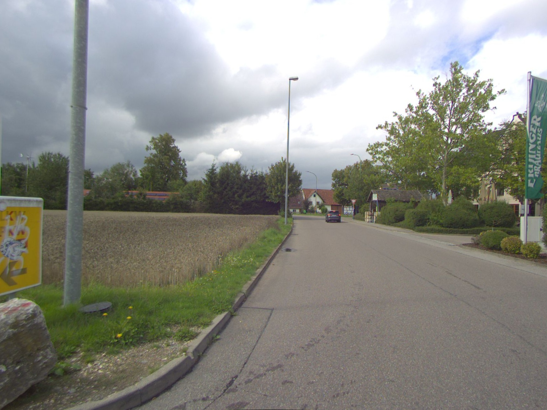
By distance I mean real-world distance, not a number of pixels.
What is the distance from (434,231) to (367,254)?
14.8 m

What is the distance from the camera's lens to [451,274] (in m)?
8.09

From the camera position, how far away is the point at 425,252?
12331 mm

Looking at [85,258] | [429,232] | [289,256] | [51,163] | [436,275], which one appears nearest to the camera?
[85,258]

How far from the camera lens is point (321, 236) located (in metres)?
19.0

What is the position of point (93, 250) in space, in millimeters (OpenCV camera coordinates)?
(-4270, 1035, 7948)

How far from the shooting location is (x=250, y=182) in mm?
57930

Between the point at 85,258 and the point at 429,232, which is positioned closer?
the point at 85,258

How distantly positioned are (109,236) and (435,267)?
31.2ft

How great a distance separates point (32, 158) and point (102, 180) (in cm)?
1278

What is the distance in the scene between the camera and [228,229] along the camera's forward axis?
46.0 ft

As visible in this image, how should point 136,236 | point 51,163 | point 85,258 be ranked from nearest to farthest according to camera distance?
point 85,258
point 136,236
point 51,163

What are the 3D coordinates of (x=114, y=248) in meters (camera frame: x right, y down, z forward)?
(-4.14, 1.08, 8.71)

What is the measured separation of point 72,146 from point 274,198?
170ft

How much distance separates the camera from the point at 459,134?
99.2 ft

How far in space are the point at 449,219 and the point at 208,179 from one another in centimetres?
4087

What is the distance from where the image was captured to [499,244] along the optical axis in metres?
12.4

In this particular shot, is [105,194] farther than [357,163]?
No

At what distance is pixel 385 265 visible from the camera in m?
9.17

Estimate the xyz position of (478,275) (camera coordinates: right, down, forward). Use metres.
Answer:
(4.90, 1.63, 8.05)

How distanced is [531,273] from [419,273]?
2961 mm

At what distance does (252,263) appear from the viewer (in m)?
8.47

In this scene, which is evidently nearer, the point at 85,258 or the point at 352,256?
the point at 85,258
